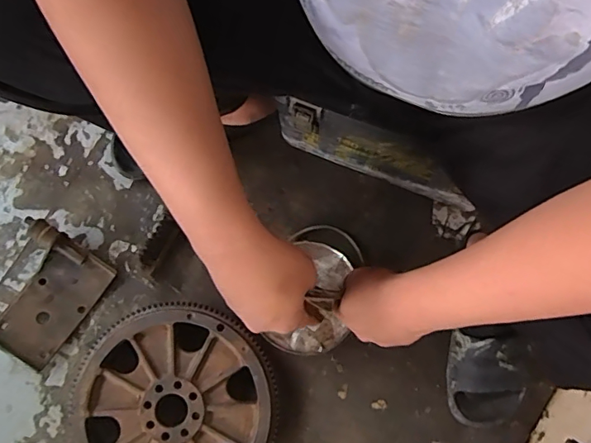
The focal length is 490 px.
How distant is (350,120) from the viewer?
0.651 metres

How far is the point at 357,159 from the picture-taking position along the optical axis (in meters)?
0.782

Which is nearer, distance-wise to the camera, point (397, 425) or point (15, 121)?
point (397, 425)

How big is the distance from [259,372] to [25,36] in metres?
0.539

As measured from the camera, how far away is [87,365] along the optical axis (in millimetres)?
749

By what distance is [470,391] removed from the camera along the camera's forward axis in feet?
2.355

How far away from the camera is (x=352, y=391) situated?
2.532 ft

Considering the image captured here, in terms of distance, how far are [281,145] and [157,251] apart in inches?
10.85

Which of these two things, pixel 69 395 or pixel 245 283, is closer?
pixel 245 283

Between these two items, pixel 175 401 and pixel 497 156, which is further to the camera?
pixel 175 401

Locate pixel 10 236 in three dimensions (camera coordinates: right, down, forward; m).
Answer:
(-0.477, 0.026, 0.832)

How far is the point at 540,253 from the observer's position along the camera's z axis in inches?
13.36

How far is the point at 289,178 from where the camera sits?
33.20 inches

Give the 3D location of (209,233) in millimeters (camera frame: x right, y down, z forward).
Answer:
(-66, 9, 375)

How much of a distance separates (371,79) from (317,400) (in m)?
0.540

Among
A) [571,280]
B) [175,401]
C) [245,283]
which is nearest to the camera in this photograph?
[571,280]

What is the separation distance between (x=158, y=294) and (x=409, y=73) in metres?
0.586

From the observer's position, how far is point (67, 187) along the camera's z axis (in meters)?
0.844

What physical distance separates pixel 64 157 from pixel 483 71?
0.740 meters

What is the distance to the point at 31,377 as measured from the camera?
0.789 m

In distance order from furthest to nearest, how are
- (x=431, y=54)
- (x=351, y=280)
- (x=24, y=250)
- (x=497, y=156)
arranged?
(x=24, y=250) > (x=351, y=280) > (x=497, y=156) > (x=431, y=54)

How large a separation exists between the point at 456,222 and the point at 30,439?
2.494 feet

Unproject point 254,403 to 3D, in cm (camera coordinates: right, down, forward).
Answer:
(-6.1, 27.6, 73.9)
